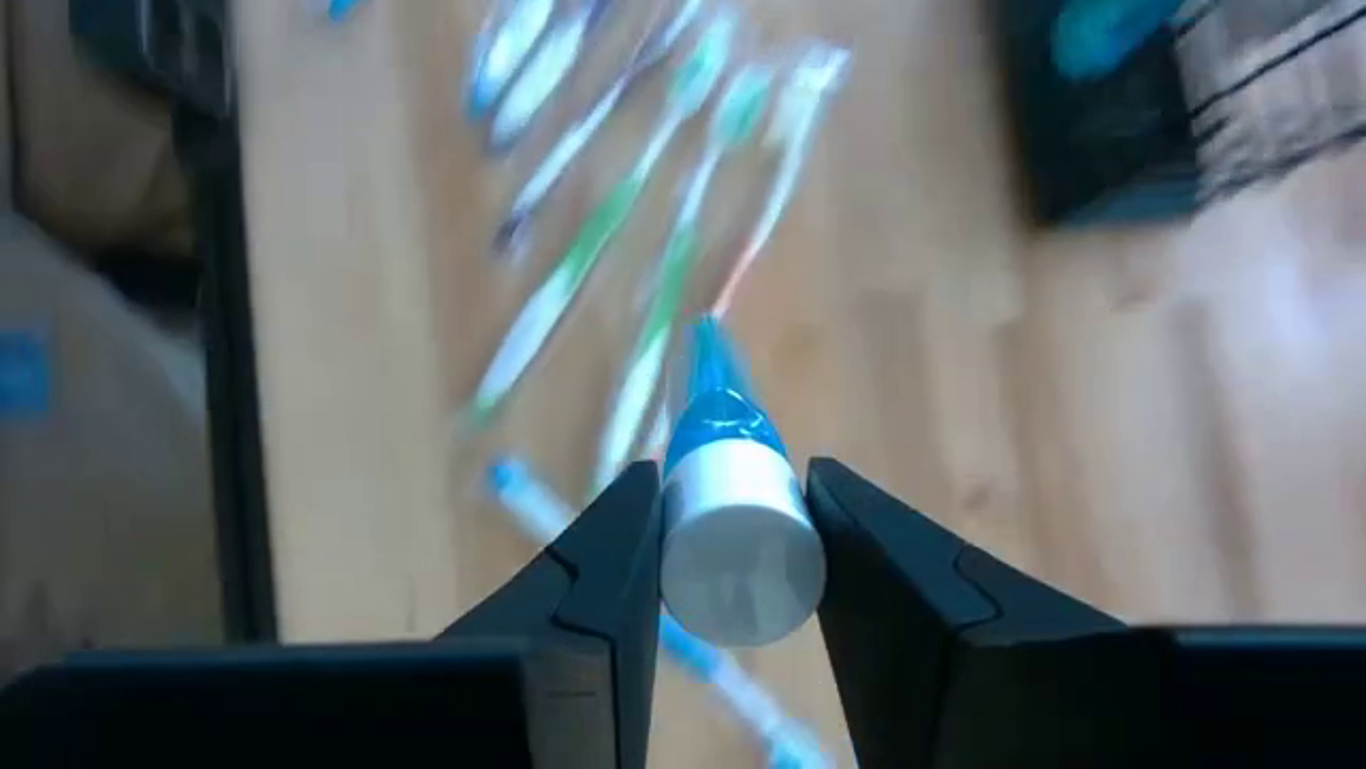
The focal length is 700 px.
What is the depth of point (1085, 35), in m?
0.286
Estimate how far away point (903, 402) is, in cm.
29.4
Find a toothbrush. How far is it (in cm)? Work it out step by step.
Location: (737, 116)
Edge pixels: (593, 484), (756, 66)
Apparent size = √((756 − 593)² + (484 − 66)²) = 449 px
Real size ≈ 19.3 cm
Depth = focal length × real size ÷ apparent size = 700 × 19.3 ÷ 449 = 30.1 cm
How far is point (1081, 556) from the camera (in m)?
0.292
